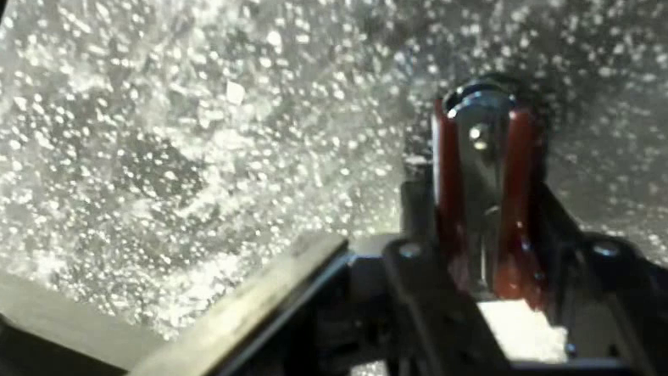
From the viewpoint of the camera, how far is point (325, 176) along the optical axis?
0.622 feet

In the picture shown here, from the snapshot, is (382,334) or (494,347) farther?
(382,334)

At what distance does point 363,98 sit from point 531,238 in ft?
0.188

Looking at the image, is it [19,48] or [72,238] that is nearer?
[19,48]

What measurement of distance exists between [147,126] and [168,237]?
5.2cm

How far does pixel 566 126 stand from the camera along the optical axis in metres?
0.160

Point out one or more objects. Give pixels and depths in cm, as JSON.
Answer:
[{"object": "red-sided staple remover", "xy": [481, 157], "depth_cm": 15.1}]

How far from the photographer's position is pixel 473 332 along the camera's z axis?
9.5cm

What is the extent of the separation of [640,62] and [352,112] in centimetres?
7.4

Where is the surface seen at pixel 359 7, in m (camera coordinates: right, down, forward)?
(0.006, -0.043, 0.146)

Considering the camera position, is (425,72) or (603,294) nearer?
(603,294)

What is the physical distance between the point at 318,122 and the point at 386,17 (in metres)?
0.040

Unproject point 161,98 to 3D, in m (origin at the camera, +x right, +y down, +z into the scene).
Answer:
(-0.049, -0.025, 0.179)

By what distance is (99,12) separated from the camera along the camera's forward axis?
161 millimetres

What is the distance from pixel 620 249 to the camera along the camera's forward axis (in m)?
0.126

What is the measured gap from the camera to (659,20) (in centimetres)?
13.4

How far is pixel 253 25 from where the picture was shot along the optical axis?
156 millimetres

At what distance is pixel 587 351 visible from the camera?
12.2 centimetres
